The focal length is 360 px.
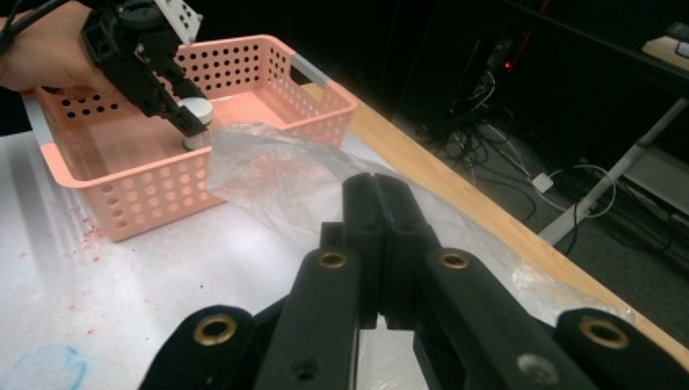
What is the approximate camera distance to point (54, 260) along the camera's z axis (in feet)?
0.989

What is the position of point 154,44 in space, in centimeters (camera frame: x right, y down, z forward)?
(-16.8, -13.3, 31.0)

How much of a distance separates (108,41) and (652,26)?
1.606 metres

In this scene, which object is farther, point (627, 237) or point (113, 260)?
point (627, 237)

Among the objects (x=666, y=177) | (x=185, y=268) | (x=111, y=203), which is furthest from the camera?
(x=666, y=177)

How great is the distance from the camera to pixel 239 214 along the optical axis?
1.214 feet

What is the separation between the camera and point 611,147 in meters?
1.380

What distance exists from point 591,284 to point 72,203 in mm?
565

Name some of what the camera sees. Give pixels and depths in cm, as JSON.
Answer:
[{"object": "basket", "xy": [325, 90], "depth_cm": 43.6}]

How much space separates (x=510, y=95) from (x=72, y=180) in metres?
2.017

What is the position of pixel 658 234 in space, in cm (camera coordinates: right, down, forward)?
(136.5, 17.0, 153.2)

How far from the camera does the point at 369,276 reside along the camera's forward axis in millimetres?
83

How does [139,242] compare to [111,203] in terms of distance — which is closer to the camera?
[111,203]

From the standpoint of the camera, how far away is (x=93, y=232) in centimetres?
32.6

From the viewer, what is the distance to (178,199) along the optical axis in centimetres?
32.9

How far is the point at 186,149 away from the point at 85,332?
8.79 inches

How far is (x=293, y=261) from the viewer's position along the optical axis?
1.119ft

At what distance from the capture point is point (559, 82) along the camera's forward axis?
62.41 inches
